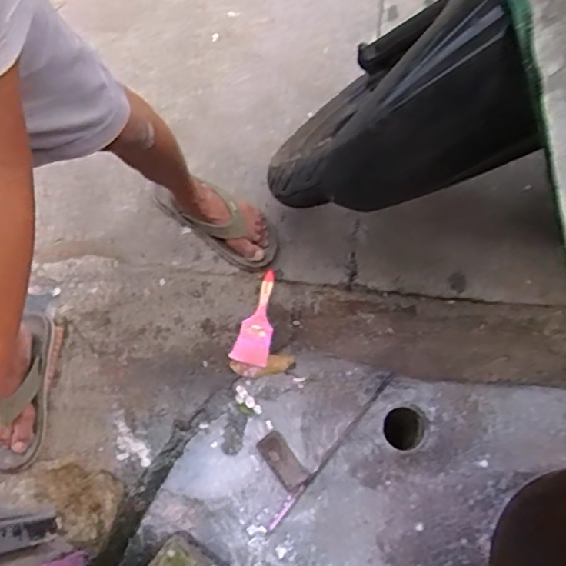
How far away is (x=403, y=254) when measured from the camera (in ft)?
3.750

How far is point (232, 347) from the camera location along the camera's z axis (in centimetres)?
106.6

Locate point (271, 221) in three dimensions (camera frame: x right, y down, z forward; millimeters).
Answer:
(-23, -120, 1119)

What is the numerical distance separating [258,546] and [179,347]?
39.4cm

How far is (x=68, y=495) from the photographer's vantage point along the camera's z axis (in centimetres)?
88.5

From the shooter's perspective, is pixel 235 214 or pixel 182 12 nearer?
pixel 235 214

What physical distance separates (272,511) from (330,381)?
268mm

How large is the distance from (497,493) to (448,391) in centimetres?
20.2

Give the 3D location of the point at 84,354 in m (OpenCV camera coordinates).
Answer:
(-0.371, 0.134, 1.024)

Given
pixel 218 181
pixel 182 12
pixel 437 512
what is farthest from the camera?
pixel 182 12

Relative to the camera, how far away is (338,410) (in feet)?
3.517

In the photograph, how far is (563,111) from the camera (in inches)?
17.38

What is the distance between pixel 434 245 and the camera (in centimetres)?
117.0

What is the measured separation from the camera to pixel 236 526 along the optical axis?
990mm

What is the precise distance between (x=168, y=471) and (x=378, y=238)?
1.974ft

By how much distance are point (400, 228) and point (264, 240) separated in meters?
0.291

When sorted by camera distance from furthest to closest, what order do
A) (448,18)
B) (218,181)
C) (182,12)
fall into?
(182,12)
(218,181)
(448,18)

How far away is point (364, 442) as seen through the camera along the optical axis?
105.9 cm

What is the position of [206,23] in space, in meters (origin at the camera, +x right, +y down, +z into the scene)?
(-0.172, -0.575, 1.285)

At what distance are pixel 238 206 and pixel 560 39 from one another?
0.745 meters

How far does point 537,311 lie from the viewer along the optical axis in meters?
1.116

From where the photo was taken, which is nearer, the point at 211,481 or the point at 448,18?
the point at 448,18

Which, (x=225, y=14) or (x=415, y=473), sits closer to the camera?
(x=415, y=473)
